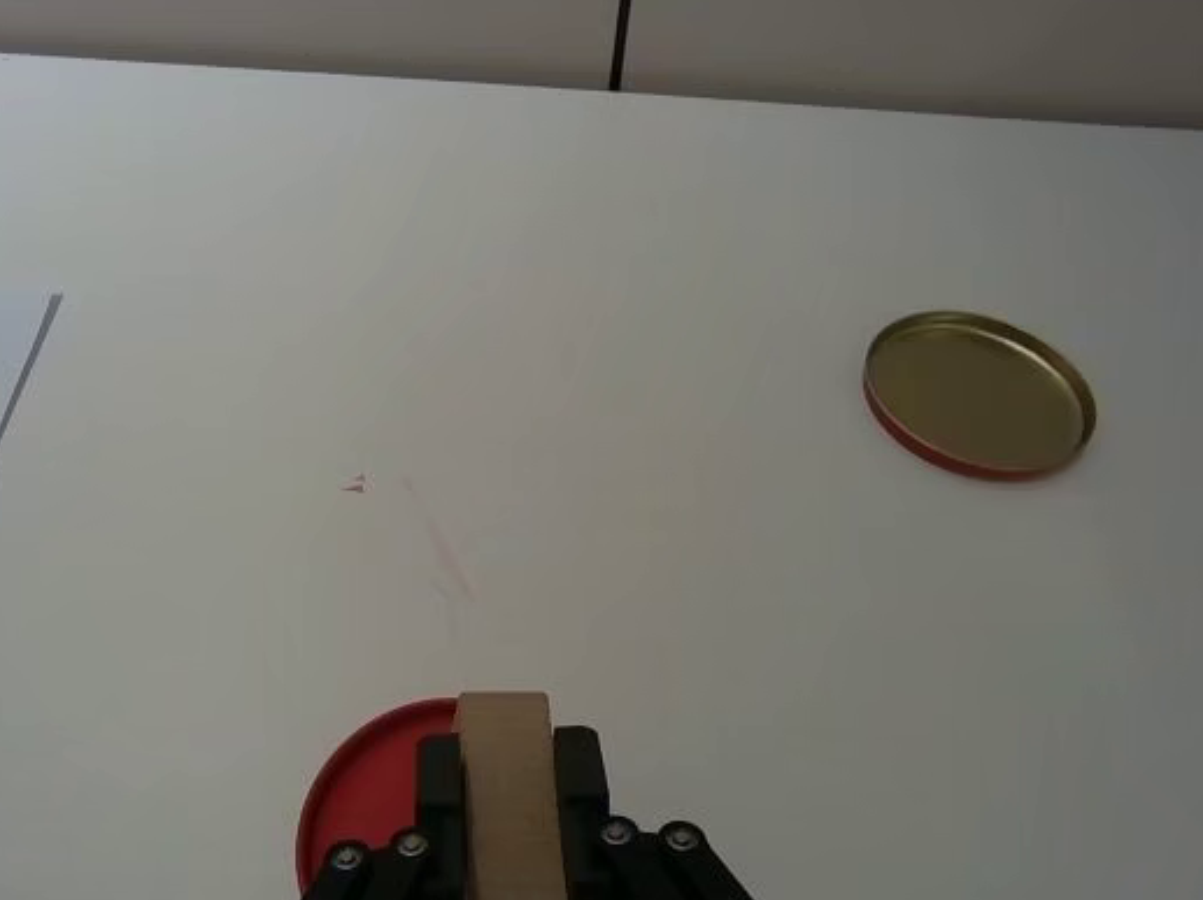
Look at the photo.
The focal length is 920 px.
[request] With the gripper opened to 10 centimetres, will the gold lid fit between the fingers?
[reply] yes
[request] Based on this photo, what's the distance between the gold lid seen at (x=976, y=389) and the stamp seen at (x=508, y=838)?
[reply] 21.7 centimetres
